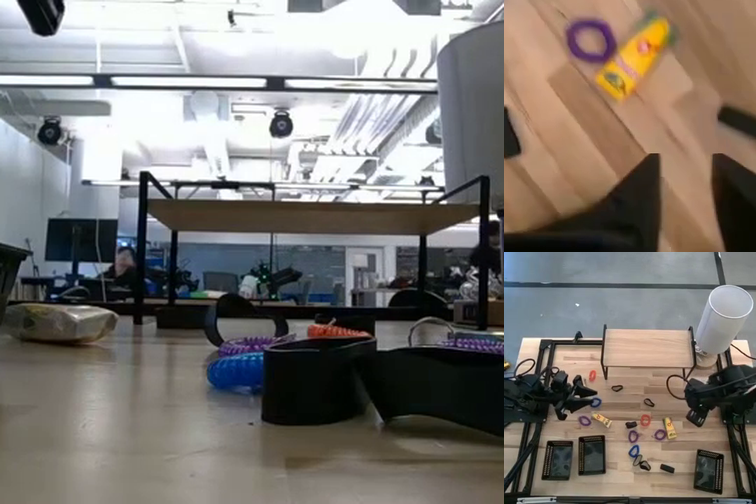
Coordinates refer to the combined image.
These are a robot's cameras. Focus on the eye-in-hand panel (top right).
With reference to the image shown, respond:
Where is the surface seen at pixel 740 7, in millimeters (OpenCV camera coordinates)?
(114, -122, 310)

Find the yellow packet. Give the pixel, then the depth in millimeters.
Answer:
[633, 58], 325 millimeters

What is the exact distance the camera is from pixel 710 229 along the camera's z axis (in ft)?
1.227

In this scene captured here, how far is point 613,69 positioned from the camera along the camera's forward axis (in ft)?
1.083

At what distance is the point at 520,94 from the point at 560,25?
9.0 centimetres

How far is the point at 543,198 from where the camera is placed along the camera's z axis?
39.7 centimetres

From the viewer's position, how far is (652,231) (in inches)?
3.22

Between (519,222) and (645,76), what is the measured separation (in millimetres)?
240

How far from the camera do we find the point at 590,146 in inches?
14.64

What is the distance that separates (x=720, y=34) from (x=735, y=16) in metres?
0.024

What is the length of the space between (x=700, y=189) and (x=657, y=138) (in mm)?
78

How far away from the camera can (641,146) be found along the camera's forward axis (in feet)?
1.190

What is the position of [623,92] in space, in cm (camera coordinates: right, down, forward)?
(-0.6, -3.6, 33.4)

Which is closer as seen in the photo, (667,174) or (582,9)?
(582,9)

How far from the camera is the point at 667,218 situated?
14.92 inches

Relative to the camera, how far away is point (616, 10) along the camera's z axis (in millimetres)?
331

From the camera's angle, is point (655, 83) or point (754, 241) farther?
point (655, 83)
